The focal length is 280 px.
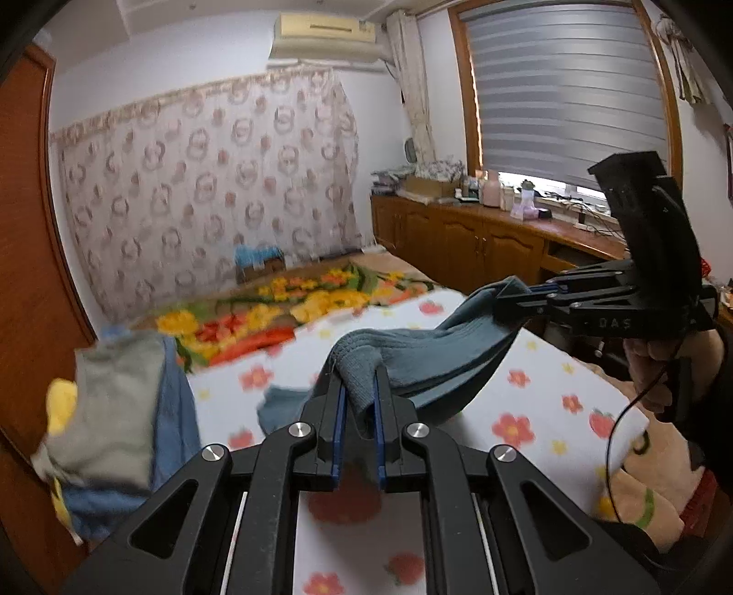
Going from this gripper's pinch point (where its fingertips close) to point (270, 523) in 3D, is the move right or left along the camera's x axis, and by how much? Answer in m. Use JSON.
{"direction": "left", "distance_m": 0.018}

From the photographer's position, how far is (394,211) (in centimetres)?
208.1

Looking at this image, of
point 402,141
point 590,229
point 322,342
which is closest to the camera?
point 322,342

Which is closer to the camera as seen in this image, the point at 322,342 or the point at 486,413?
the point at 486,413

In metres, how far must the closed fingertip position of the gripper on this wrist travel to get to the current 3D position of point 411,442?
0.06

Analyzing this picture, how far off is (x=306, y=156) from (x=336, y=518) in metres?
2.16

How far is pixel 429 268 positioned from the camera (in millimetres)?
1983

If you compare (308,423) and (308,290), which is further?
(308,290)

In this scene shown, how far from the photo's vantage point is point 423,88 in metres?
1.71

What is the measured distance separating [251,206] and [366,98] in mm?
1304

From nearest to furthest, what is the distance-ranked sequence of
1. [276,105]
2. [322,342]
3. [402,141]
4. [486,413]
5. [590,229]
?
[486,413]
[322,342]
[590,229]
[276,105]
[402,141]

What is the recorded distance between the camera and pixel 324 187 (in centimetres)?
204.1

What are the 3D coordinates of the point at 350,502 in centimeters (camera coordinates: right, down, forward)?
(-0.9, 18.9, 23.1)

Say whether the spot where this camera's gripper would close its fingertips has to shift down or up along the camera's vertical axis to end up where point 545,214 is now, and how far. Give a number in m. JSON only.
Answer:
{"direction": "up", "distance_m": 0.591}

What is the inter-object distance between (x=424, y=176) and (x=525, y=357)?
1865 mm

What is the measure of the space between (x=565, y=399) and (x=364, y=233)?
2.21 meters

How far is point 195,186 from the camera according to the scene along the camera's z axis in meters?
1.58

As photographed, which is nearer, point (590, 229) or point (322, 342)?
point (322, 342)

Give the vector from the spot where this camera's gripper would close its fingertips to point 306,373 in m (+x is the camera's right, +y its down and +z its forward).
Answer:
(-0.078, 0.060, 0.273)

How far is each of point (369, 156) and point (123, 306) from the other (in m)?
2.28

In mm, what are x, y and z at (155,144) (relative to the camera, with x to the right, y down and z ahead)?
(-1366, -1103, 1289)

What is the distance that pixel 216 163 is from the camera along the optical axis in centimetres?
158.7

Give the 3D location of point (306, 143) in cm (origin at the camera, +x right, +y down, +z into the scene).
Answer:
(-39.3, -123.2, 183.4)

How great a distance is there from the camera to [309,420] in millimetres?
85

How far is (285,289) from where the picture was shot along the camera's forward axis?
1.31m

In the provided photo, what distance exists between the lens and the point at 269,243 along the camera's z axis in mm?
2011

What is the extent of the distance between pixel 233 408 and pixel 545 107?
210.8cm
